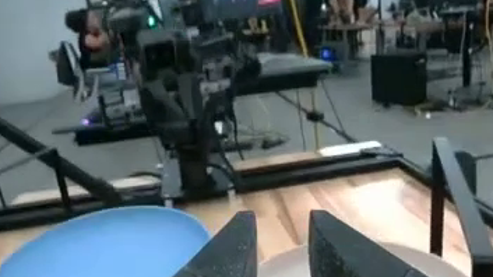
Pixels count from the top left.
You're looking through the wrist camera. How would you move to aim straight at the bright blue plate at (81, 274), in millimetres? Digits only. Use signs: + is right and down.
[-174, +219]

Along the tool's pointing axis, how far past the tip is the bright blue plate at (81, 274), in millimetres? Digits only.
279

